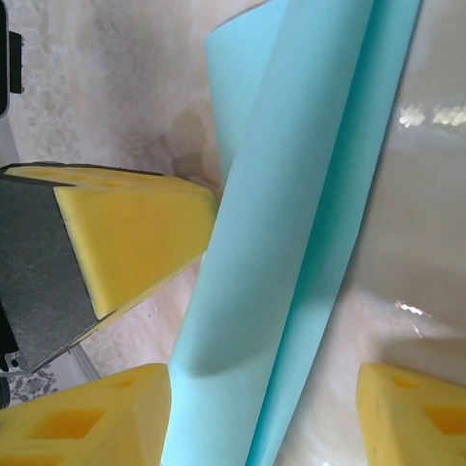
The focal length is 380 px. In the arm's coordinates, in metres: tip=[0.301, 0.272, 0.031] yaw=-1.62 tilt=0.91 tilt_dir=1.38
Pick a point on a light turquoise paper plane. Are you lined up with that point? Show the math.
Light turquoise paper plane: at (286, 62)
Where the gripper would land if lowered vertically: (311, 356)
Offset right in the picture ≈ -0.003 m
Offset up in the picture ≈ 0.072 m
Picture right, in the arm's axes = (cos(yaw), sin(yaw)) = (cos(-1.62), sin(-1.62)) = (-0.049, -0.999)
Picture up, in the arm's axes = (-sin(yaw), cos(yaw)) = (0.999, -0.049)
Move = offset right * picture right + offset up * picture up = -0.003 * (-0.049, -0.999) + 0.072 * (0.999, -0.049) = (0.072, -0.001) m
Goal = tip + move = (0.301, 0.272) + (0.072, -0.001) = (0.373, 0.271) m
Length of the move = sqrt(0.072^2 + (-0.001)^2) = 0.072 m
Lined up (within 0.02 m)? 0.072 >= 0.02, so no
